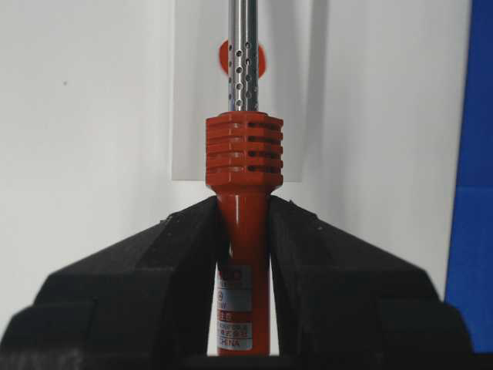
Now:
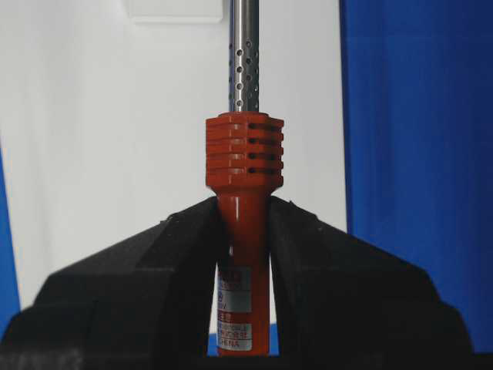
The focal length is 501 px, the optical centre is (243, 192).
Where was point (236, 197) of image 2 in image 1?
moved
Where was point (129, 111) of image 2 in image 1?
hidden
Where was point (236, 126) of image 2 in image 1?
moved
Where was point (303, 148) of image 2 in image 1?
hidden
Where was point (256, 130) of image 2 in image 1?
moved
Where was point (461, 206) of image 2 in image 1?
out of view
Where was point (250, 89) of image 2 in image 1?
moved
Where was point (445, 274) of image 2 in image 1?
out of view
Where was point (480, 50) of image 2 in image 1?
out of view
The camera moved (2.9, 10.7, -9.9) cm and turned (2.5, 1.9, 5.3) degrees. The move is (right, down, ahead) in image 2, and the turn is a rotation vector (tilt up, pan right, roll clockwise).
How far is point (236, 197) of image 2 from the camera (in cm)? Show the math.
In image 1: it moved, so can't triangulate
Depth ≈ 15.0 cm
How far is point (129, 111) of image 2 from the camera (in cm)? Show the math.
In image 1: hidden, so can't triangulate
Depth ≈ 31.7 cm
